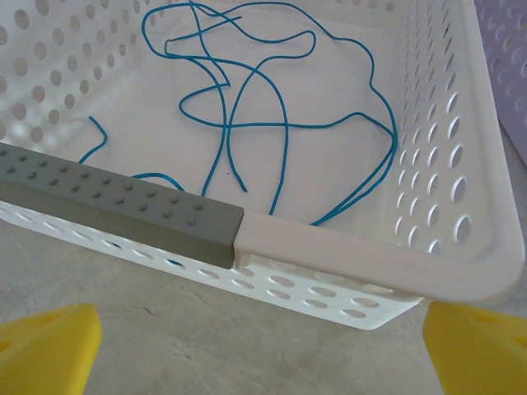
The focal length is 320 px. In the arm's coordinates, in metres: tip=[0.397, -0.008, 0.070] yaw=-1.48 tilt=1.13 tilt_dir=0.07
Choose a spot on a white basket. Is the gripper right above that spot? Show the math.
White basket: pixel (76, 61)
Going straight down, the gripper lands at: (255, 361)
Gap right in the picture: about -0.108 m
Gap up in the picture: about 0.152 m
Picture right, in the arm's axes = (cos(yaw), sin(yaw)) = (cos(-1.48), sin(-1.48)) = (0.091, -0.996)
Picture up, in the arm's axes = (-sin(yaw), cos(yaw)) = (0.996, 0.091)
Move = gap right * picture right + gap up * picture up = -0.108 * (0.091, -0.996) + 0.152 * (0.996, 0.091) = (0.142, 0.121) m
Goal = tip + move = (0.397, -0.008) + (0.142, 0.121) = (0.539, 0.113) m
Length of the move = sqrt(0.142^2 + 0.121^2) = 0.187 m
Lined up (within 0.02 m)? 0.187 >= 0.02, so no
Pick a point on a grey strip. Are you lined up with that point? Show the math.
Grey strip: pixel (170, 220)
Going straight down, the gripper lands at: (255, 361)
Gap right in the picture: about -0.023 m
Gap up in the picture: about 0.013 m
Picture right, in the arm's axes = (cos(yaw), sin(yaw)) = (cos(-1.48), sin(-1.48)) = (0.091, -0.996)
Picture up, in the arm's axes = (-sin(yaw), cos(yaw)) = (0.996, 0.091)
Move = gap right * picture right + gap up * picture up = -0.023 * (0.091, -0.996) + 0.013 * (0.996, 0.091) = (0.011, 0.024) m
Goal = tip + move = (0.397, -0.008) + (0.011, 0.024) = (0.408, 0.016) m
Length of the move = sqrt(0.011^2 + 0.024^2) = 0.026 m
Lined up (within 0.02 m)? 0.026 >= 0.02, so no
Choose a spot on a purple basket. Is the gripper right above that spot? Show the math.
Purple basket: pixel (502, 16)
Going straight down, the gripper lands at: (255, 361)
Gap right in the picture: about 0.177 m
Gap up in the picture: about 0.218 m
Picture right, in the arm's axes = (cos(yaw), sin(yaw)) = (cos(-1.48), sin(-1.48)) = (0.091, -0.996)
Picture up, in the arm's axes = (-sin(yaw), cos(yaw)) = (0.996, 0.091)
Move = gap right * picture right + gap up * picture up = 0.177 * (0.091, -0.996) + 0.218 * (0.996, 0.091) = (0.233, -0.156) m
Goal = tip + move = (0.397, -0.008) + (0.233, -0.156) = (0.630, -0.164) m
Length of the move = sqrt(0.233^2 + (-0.156)^2) = 0.280 m
Lined up (within 0.02 m)? 0.280 >= 0.02, so no
